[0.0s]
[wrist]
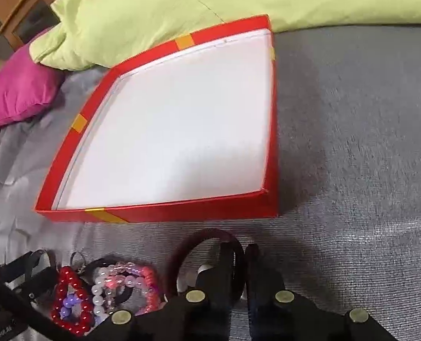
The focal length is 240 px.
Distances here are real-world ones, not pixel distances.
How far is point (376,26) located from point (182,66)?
Approx. 279 millimeters.
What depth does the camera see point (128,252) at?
Approx. 166 millimeters.
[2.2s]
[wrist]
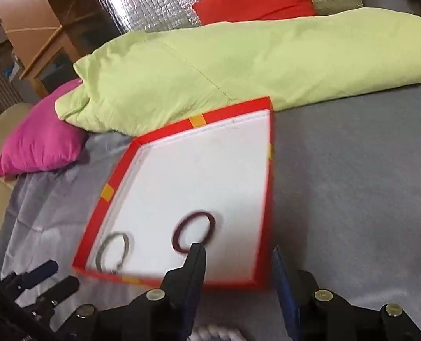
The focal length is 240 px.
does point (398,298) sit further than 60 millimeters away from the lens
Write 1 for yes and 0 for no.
1
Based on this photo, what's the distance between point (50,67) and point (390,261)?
Approx. 1268 millimeters.
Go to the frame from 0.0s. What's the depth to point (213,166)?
Approx. 174 millimeters.
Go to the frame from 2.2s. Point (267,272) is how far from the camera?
Approx. 178 millimeters.
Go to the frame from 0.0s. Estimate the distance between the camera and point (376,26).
Approx. 226 millimeters.
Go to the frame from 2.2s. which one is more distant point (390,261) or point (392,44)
Point (392,44).
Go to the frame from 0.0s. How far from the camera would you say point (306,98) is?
Approx. 184 millimeters.
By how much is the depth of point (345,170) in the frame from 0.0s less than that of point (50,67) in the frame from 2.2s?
716 millimeters.
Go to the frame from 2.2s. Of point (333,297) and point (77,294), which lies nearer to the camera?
Point (333,297).
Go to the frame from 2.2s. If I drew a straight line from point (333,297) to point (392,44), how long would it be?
Approx. 354 millimeters.
